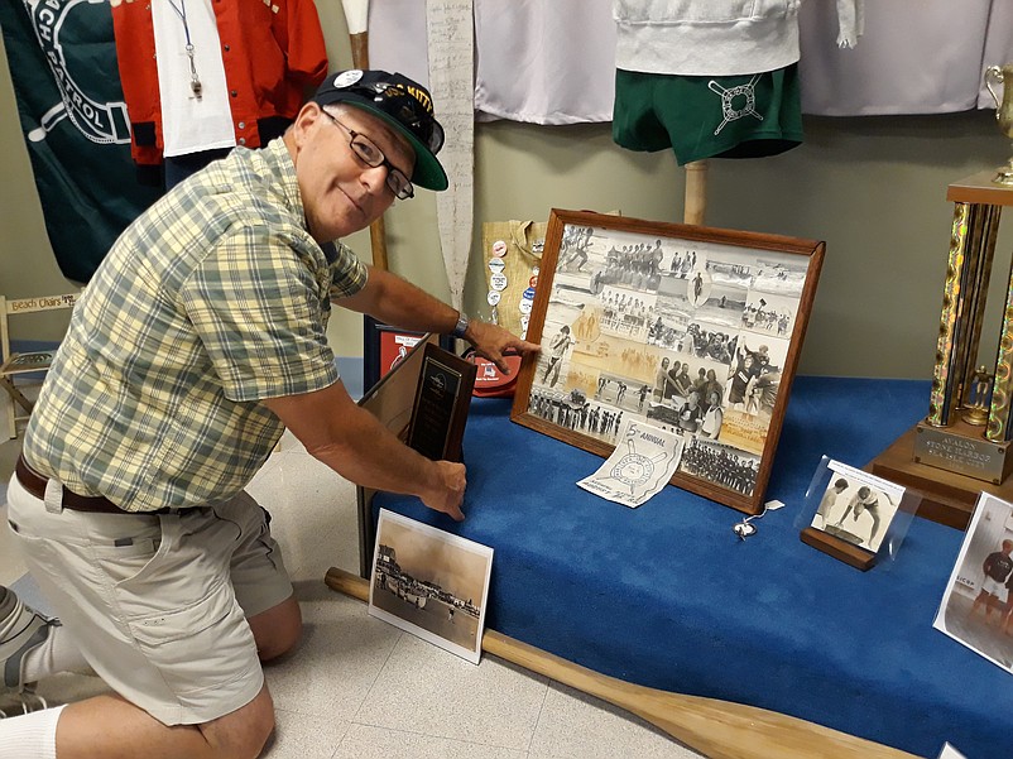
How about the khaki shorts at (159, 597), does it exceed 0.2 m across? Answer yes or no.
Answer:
Yes.
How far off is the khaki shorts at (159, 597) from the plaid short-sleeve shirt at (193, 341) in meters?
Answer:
0.47 m.
